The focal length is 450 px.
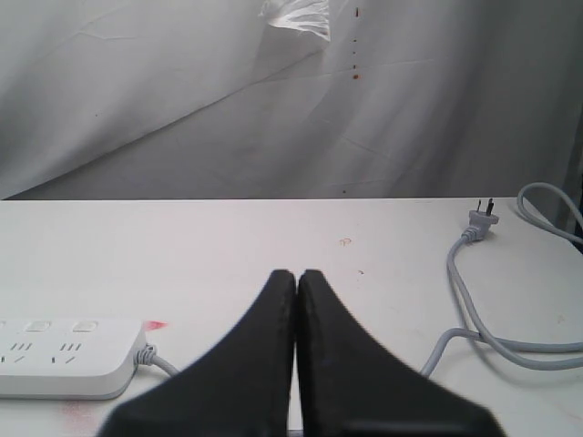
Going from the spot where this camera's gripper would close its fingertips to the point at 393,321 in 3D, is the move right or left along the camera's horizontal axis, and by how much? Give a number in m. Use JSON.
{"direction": "right", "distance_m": 0.096}

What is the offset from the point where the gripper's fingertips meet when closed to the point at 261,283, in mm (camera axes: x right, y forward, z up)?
(-33, 373, -60)

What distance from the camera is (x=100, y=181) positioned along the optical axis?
93.9 centimetres

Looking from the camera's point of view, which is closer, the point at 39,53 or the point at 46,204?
the point at 46,204

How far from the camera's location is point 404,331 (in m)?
0.419

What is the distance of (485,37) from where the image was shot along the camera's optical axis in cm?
80.1

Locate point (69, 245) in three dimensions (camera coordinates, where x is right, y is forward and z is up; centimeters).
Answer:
(-28.1, 57.6, -6.0)

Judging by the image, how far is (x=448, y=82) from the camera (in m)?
0.835

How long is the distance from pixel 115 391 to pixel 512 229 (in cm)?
49.8

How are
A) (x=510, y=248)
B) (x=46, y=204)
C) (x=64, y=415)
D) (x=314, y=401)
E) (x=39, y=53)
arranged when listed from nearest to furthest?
(x=314, y=401) < (x=64, y=415) < (x=510, y=248) < (x=46, y=204) < (x=39, y=53)

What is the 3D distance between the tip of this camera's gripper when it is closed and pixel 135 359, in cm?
30.4

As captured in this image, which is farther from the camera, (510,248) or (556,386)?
(510,248)

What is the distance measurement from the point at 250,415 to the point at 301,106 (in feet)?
2.756

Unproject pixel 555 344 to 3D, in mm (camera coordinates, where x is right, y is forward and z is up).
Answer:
(233, 399, -129)

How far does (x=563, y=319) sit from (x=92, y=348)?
42.5 cm

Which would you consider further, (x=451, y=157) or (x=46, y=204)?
(x=451, y=157)

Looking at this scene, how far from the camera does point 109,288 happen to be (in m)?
0.491

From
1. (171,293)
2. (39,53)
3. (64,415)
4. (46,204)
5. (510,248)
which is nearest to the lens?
(64,415)

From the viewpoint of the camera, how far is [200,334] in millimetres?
422

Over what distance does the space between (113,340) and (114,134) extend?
1.998 feet

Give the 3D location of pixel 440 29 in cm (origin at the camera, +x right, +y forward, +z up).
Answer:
(26.4, 80.0, 29.8)

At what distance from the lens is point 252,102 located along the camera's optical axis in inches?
34.22

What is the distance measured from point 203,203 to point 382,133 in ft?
1.291

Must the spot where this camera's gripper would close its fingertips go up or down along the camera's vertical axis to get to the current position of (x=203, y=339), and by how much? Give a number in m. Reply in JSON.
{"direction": "down", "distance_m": 0.096}

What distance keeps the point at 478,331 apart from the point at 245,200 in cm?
38.4

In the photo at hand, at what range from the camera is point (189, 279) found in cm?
50.4

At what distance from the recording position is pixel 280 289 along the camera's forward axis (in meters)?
0.102
